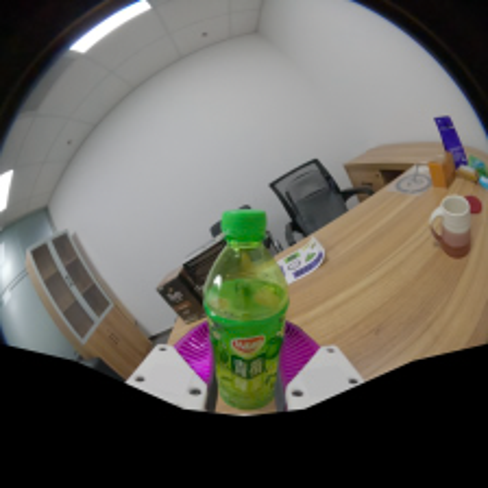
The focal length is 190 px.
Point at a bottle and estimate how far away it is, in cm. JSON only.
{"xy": [247, 312], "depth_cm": 9.1}
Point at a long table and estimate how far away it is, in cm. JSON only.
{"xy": [382, 273], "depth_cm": 26.9}
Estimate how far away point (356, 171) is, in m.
1.068
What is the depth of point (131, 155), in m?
1.453
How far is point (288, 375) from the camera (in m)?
0.073
